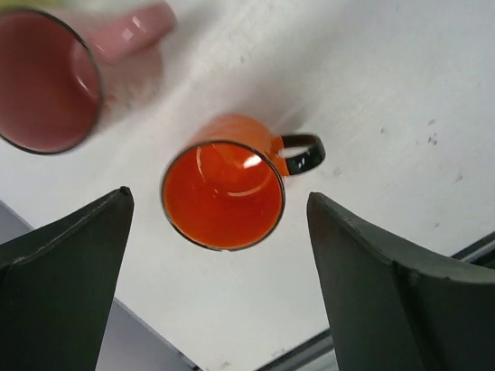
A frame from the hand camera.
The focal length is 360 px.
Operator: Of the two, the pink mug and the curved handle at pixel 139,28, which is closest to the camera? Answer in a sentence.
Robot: The curved handle is closest.
